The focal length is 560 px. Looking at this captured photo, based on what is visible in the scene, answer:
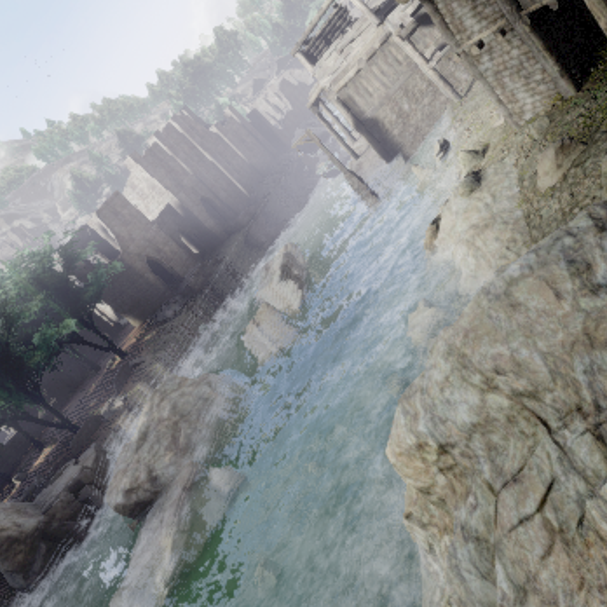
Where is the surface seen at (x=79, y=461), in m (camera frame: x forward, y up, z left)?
(32.95, -9.24, 13.32)

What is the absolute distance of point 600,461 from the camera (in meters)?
6.58

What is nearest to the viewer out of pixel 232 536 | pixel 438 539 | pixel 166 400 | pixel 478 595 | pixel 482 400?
pixel 478 595

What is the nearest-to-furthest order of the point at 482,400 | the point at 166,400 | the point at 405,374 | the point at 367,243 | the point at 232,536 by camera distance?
1. the point at 482,400
2. the point at 405,374
3. the point at 232,536
4. the point at 166,400
5. the point at 367,243

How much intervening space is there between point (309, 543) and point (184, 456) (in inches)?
345

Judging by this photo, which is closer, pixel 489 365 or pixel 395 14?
pixel 489 365

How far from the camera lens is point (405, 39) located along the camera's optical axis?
1162 inches

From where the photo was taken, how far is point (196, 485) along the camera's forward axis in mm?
21007

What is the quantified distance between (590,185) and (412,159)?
2009 cm

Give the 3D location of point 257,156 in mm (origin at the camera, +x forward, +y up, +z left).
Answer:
(68834, 18659, 5947)

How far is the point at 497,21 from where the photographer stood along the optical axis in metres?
16.9

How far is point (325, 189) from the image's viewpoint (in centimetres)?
4744

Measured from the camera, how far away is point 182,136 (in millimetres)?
60136

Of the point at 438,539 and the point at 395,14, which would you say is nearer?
the point at 438,539

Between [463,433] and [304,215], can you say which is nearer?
[463,433]

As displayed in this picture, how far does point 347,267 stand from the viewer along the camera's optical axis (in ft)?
94.8

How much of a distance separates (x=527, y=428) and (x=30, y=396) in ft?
112

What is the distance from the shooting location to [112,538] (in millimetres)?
25576

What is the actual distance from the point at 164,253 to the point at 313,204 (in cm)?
1486

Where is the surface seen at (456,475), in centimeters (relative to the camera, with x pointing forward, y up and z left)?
(898, -263, -233)

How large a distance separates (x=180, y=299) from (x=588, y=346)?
43.6m

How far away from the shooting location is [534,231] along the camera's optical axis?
15062 millimetres

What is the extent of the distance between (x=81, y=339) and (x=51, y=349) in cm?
867
